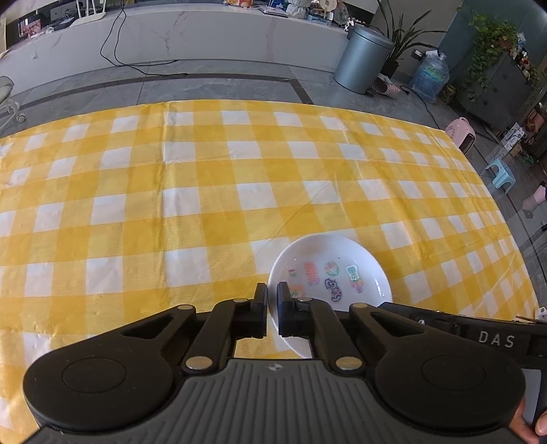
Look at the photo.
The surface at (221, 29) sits 0.985 metres from the camera.
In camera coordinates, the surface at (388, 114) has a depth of 1.254 metres.
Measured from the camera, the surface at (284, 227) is 0.199 metres away.
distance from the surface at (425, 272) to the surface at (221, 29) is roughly 1.373 metres
